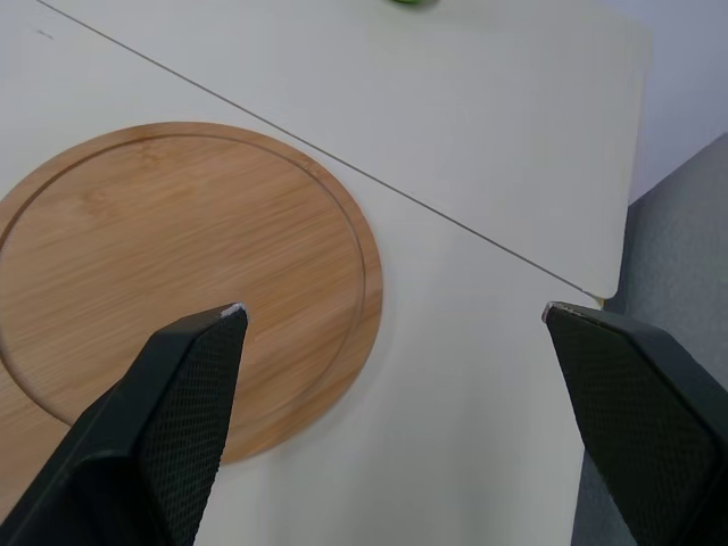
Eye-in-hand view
point (67, 329) z-depth (millimetres): 190
camera depth of point (258, 341) (millimetres): 208
camera range to point (155, 319) (millimetres): 201
closer: point (79, 386) or point (275, 281): point (79, 386)
distance camera to point (115, 230) (millimetres): 218
point (452, 509) distance from viewpoint (millimetres): 201
